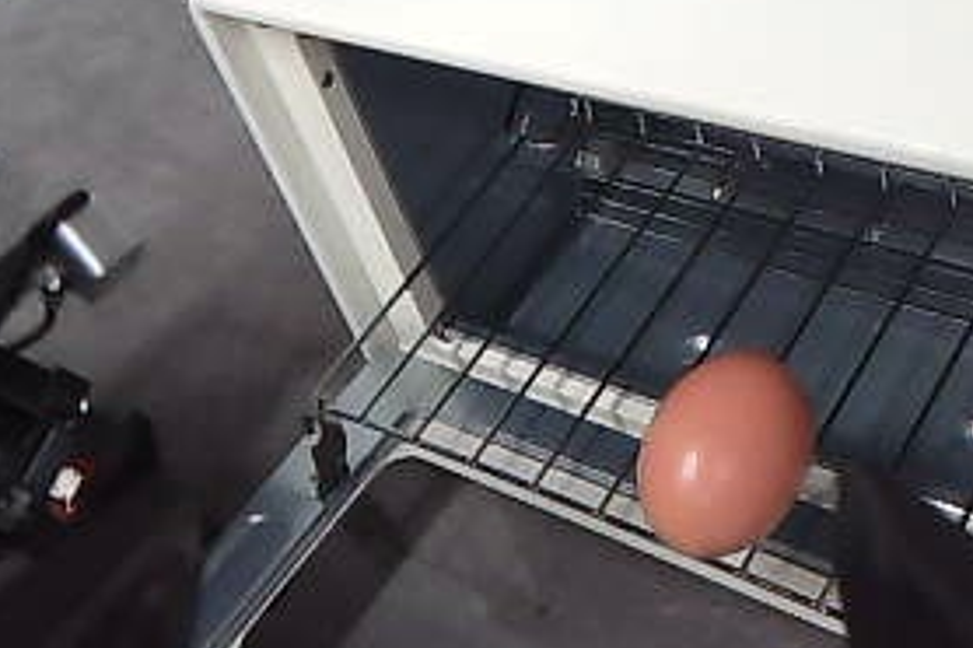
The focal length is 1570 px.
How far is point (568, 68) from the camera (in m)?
0.395
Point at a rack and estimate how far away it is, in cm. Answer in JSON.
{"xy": [838, 320], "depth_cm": 54.4}
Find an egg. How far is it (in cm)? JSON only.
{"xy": [729, 453], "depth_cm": 44.0}
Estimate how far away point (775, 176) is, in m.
0.578
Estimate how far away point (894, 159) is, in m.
0.348
